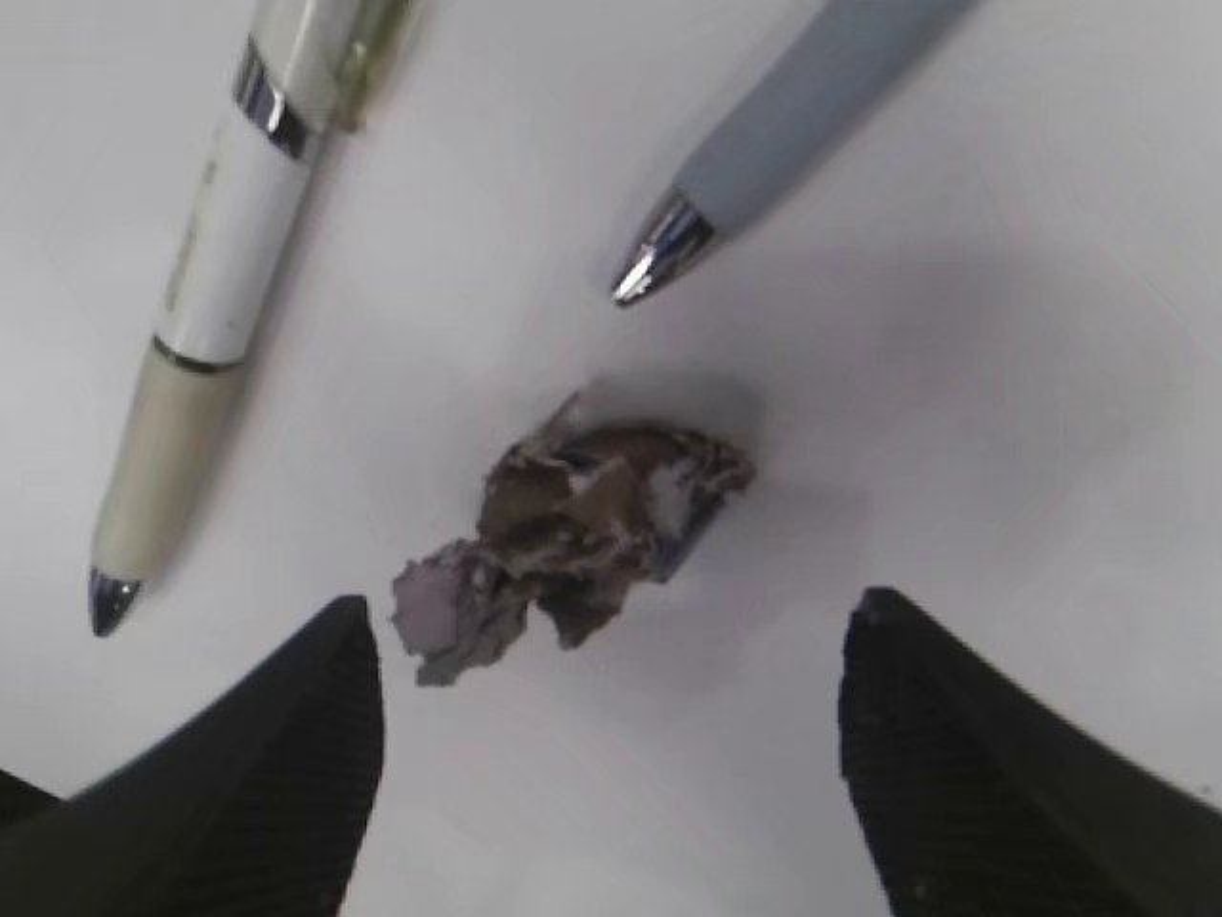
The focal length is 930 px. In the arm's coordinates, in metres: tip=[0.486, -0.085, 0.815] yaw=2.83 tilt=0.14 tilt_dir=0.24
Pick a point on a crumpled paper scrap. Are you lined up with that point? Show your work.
Crumpled paper scrap: pixel (575, 526)
Spot straight below the gripper: (608, 603)
Error right in the picture ≈ -0.004 m
Error up in the picture ≈ 0.010 m
Picture right, in the arm's axes = (cos(yaw), sin(yaw)) = (cos(2.83), sin(2.83)) = (-0.952, 0.307)
Picture up, in the arm's axes = (-sin(yaw), cos(yaw)) = (-0.307, -0.952)
Move = error right × picture right + error up × picture up = -0.004 × (-0.952, 0.307) + 0.010 × (-0.307, -0.952) = (0.001, -0.011) m
Target = tip + move = (0.486, -0.085) + (0.001, -0.011) = (0.487, -0.096) m
Distance to move = √(0.001² + (-0.011)²) = 0.011 m
Lined up (within 0.02 m)? 0.011 < 0.02, so yes
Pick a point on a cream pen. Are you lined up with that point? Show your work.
Cream pen: pixel (220, 287)
Spot straight below the gripper: (608, 603)
Error right in the picture ≈ -0.051 m
Error up in the picture ≈ 0.037 m
Picture right, in the arm's axes = (cos(yaw), sin(yaw)) = (cos(2.83), sin(2.83)) = (-0.952, 0.307)
Picture up, in the arm's axes = (-sin(yaw), cos(yaw)) = (-0.307, -0.952)
Move = error right × picture right + error up × picture up = -0.051 × (-0.952, 0.307) + 0.037 × (-0.307, -0.952) = (0.037, -0.051) m
Target = tip + move = (0.486, -0.085) + (0.037, -0.051) = (0.523, -0.136) m
Distance to move = √(0.037² + (-0.051)²) = 0.063 m
Lined up (within 0.02 m)? 0.063 ≥ 0.02, so no
